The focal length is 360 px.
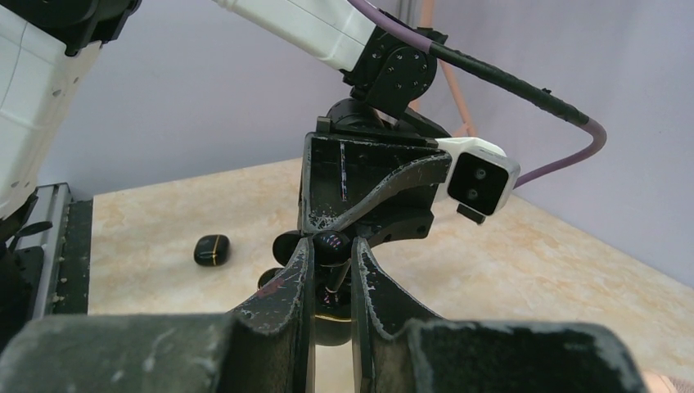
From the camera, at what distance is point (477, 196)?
0.884ft

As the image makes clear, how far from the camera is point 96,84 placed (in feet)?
1.955

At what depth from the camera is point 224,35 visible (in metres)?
0.658

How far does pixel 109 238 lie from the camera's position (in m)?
0.511

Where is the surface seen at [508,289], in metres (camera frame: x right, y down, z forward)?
(0.213, 0.119, 0.464)

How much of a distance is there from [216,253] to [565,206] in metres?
0.579

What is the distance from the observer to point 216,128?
73.0cm

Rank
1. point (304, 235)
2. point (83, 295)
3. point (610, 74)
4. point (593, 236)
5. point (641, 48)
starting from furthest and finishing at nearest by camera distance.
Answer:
point (593, 236) > point (610, 74) > point (641, 48) > point (83, 295) > point (304, 235)

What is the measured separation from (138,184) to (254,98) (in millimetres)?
289

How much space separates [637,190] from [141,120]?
0.837 m

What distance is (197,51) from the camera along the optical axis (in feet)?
2.129

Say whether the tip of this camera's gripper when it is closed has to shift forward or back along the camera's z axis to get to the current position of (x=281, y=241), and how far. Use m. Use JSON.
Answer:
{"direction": "forward", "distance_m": 0.035}

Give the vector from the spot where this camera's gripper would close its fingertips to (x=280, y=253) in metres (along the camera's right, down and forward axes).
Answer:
(-0.031, 0.008, 0.035)

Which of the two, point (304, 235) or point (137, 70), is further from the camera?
point (137, 70)

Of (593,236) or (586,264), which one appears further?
(593,236)

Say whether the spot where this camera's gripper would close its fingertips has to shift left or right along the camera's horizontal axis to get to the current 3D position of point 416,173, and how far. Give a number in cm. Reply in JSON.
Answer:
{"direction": "right", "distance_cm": 4.9}

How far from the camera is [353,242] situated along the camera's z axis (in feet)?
0.467

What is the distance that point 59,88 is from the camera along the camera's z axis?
0.279 metres

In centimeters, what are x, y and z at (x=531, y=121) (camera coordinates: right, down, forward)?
(33.6, -14.1, 64.1)

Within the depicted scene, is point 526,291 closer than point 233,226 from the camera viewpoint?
Yes

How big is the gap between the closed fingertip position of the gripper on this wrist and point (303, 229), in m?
0.035

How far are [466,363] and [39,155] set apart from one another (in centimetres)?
41.0

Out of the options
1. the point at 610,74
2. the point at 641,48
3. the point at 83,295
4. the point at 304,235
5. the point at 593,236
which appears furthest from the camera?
the point at 593,236

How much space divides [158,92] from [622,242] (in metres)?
0.830

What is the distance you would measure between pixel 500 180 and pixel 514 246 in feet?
1.113

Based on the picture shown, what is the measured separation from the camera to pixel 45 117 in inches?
11.29

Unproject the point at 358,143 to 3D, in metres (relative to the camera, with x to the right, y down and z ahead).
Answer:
(0.008, -0.036, 0.233)
